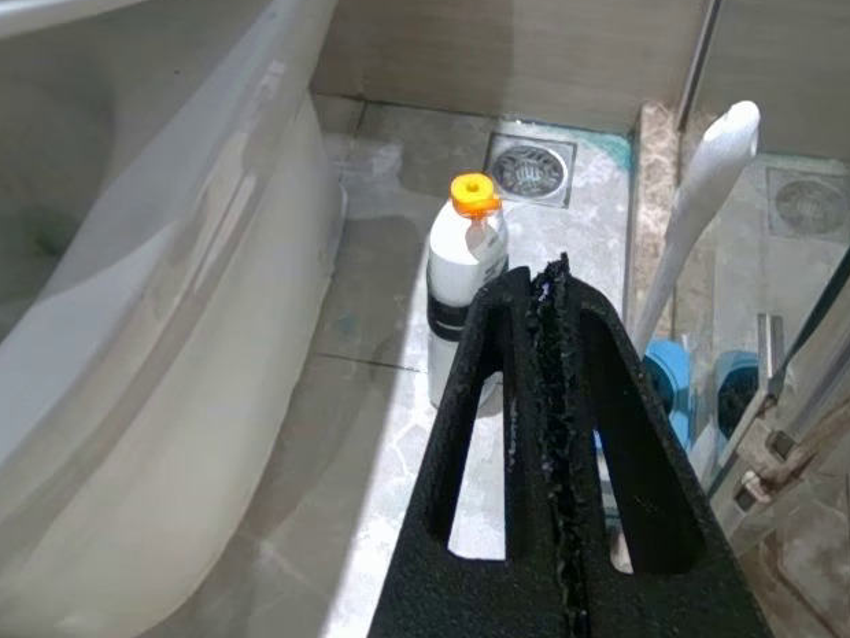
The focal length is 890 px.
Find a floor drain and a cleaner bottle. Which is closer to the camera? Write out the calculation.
Floor drain: pixel (524, 161), depth ≈ 99.6 cm
Cleaner bottle: pixel (469, 233), depth ≈ 63.3 cm
Comparison: 63.3 < 99.6
Closer to the camera: cleaner bottle
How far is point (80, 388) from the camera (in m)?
0.388
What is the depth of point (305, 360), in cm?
85.1
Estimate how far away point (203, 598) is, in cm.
73.3
